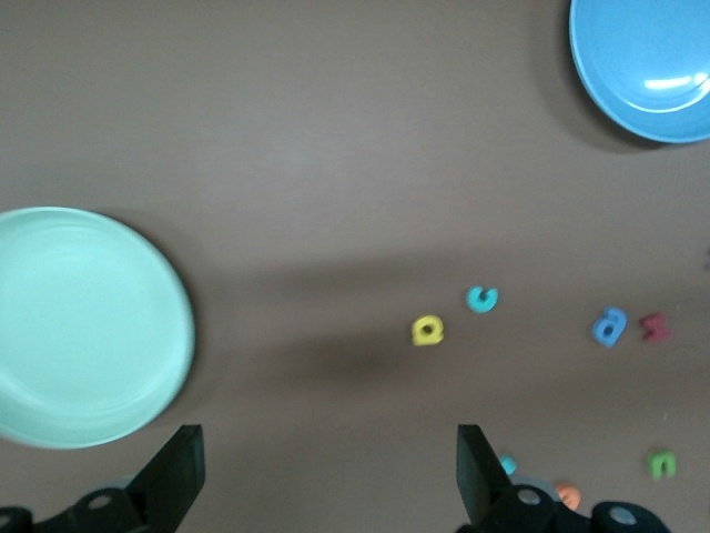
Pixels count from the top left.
Estimate the distance from the camera to the green plate at (79,329).
A) 773 mm
B) 185 mm
C) 1579 mm
D) 378 mm
D
Kindly provide the distance between the spot at (271,252) and the green plate at (79,329).
A) 183 mm
B) 374 mm
C) 89 mm
A
Could you check which is nearer to the camera, the spot at (368,485) or the spot at (112,177)?
A) the spot at (368,485)
B) the spot at (112,177)
B
Estimate how far from the lens the spot at (146,139) is.
A) 258 mm
B) 364 mm
B
